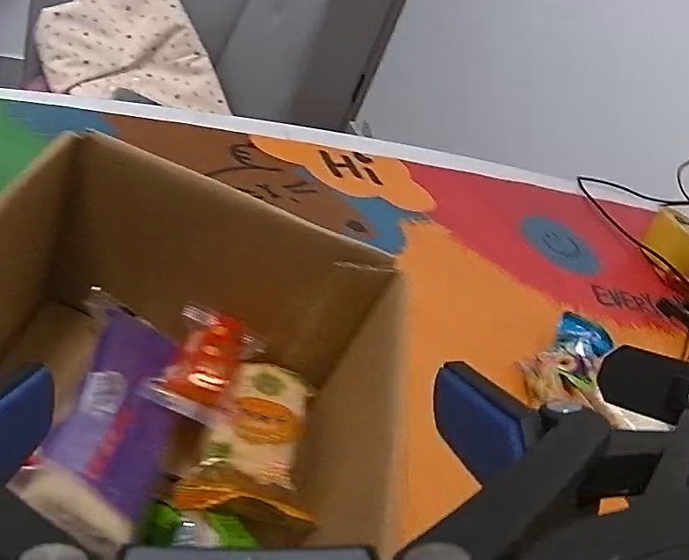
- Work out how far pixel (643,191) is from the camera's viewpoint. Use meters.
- 1.21 m
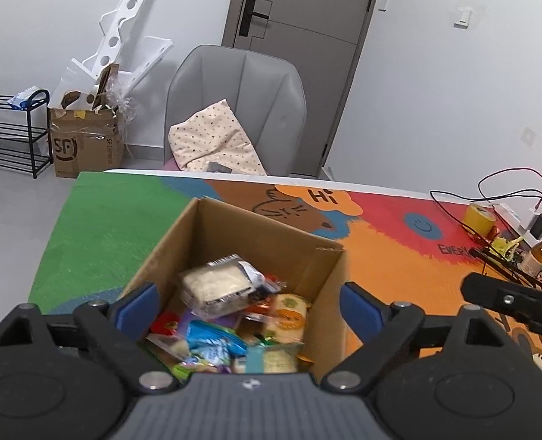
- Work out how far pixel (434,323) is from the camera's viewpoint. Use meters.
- 0.09 m
